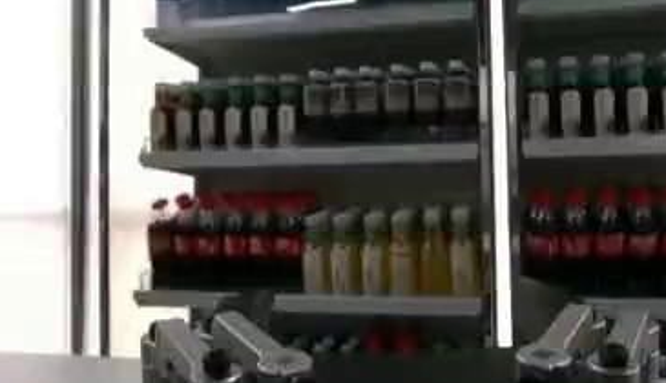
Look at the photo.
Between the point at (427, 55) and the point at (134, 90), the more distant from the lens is the point at (134, 90).
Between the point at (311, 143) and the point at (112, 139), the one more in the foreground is the point at (311, 143).
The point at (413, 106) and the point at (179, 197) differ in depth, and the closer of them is the point at (413, 106).
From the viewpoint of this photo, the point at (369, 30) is 1.53 metres away.
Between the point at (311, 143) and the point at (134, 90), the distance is 1.10 metres.
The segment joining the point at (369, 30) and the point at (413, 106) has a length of 0.24 metres.
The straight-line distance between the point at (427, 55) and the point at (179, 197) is 0.80 metres.
